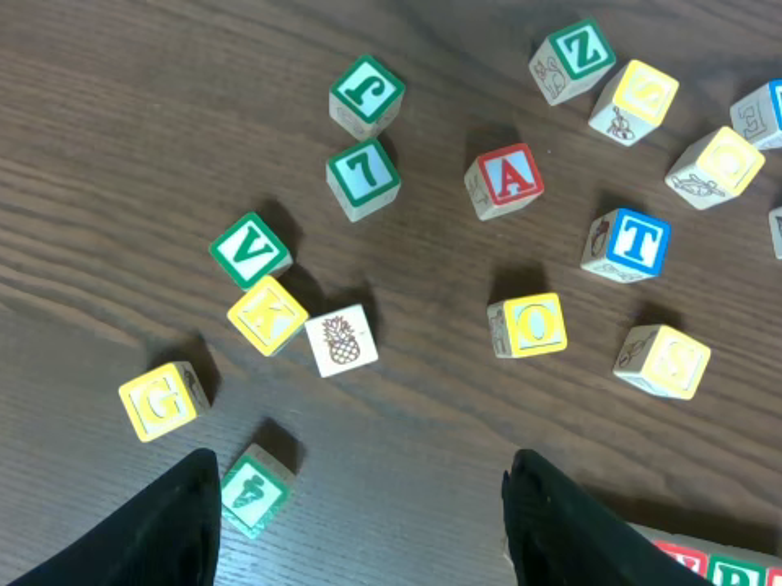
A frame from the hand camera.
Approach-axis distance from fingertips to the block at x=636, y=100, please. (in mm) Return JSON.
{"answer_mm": 234}
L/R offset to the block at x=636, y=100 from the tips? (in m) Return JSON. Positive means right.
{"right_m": 0.152}
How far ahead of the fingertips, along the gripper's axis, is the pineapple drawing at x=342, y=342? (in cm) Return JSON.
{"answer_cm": 15.6}
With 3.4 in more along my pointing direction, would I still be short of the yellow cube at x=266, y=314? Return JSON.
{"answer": true}
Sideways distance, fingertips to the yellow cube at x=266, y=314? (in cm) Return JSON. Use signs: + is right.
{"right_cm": -4.6}
